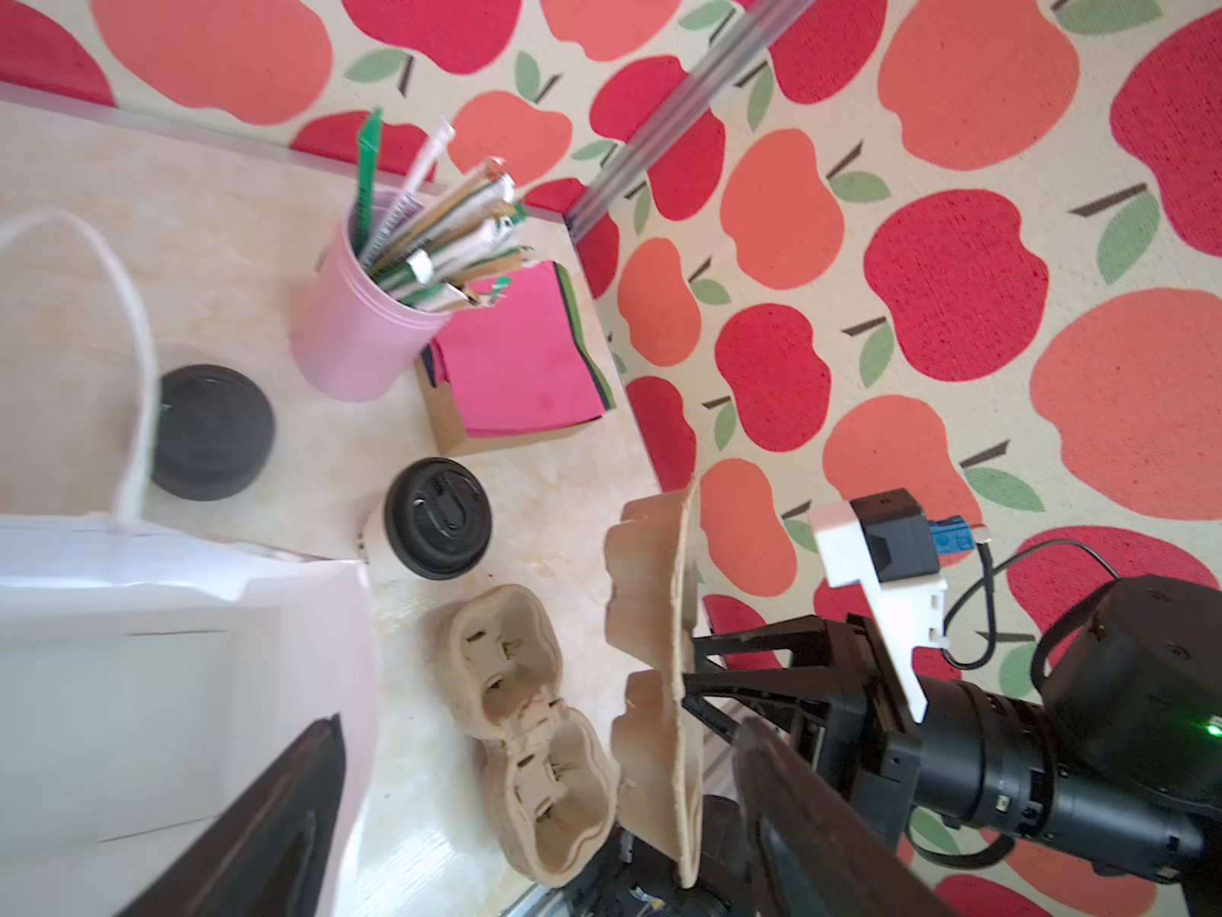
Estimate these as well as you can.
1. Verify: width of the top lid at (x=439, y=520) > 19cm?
no
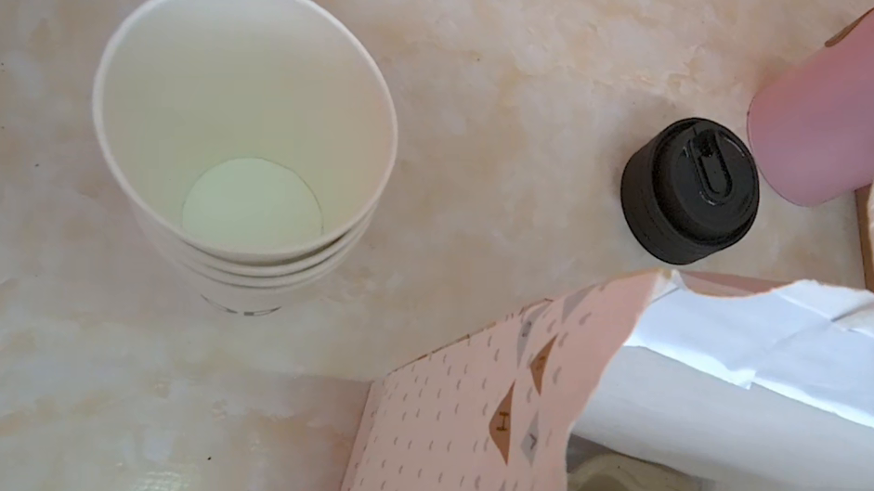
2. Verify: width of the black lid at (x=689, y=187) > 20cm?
no
